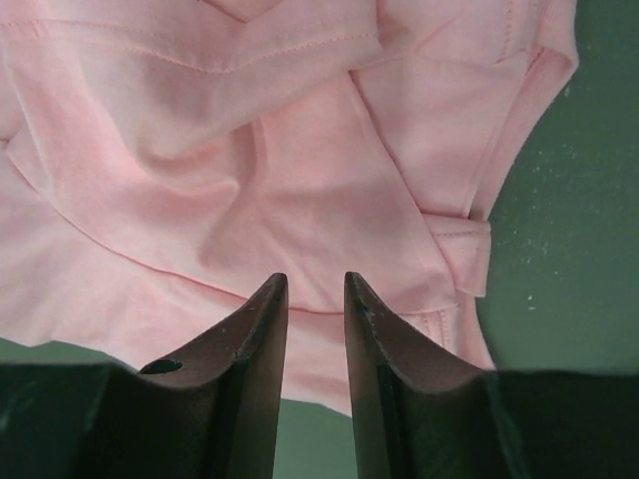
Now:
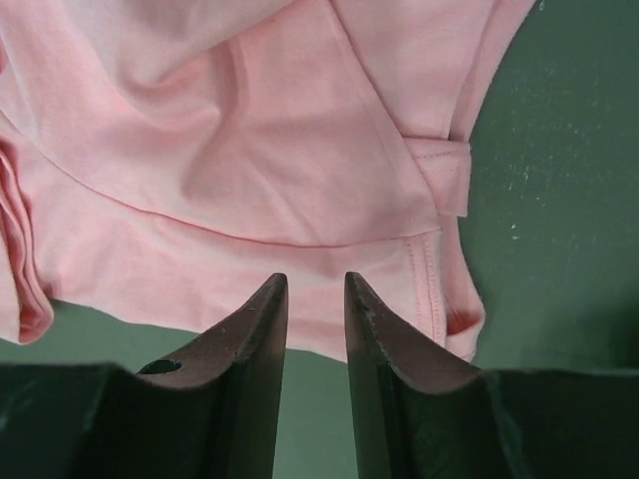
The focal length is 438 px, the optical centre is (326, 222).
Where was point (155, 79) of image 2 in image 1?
[174, 152]
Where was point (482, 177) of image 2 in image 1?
[500, 250]
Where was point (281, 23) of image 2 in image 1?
[302, 100]
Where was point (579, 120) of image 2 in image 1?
[601, 202]
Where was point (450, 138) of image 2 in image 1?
[470, 217]
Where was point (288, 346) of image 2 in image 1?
[300, 398]
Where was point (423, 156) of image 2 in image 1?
[442, 234]
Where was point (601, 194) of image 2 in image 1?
[620, 272]
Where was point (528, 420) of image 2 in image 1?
on the gripper
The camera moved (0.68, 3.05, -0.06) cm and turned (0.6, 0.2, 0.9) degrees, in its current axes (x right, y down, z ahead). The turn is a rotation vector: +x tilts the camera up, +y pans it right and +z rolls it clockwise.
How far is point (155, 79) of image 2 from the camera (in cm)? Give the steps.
In image 1: (174, 152)
Lens distortion: small
Without the rotation = (174, 152) rotated by (-0.6, -0.2, -0.9) degrees = (171, 159)
Shift in y = 159 - 79 = 80 px
Pixels from centre = 159 - 222 = -63 px
Depth = (focal length × move down - pixels from centre × move ahead) / shift = (438 × 3.05 - (-63) × (-0.06)) / 80 = (1335.9 - 3.78) / 80 = 1332.12 / 80 = 16.7 cm
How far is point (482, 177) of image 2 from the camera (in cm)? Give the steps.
In image 1: (500, 250)
Lens distortion: small
Without the rotation = (500, 250) rotated by (-0.6, -0.2, -0.9) degrees = (499, 252)
Shift in y = 252 - 177 = 75 px
Pixels from centre = 252 - 222 = 30 px
Depth = (focal length × move down - pixels from centre × move ahead) / shift = (438 × 3.05 - 30 × (-0.06)) / 75 = (1335.9 - (-1.8)) / 75 = 1337.7 / 75 = 17.8 cm
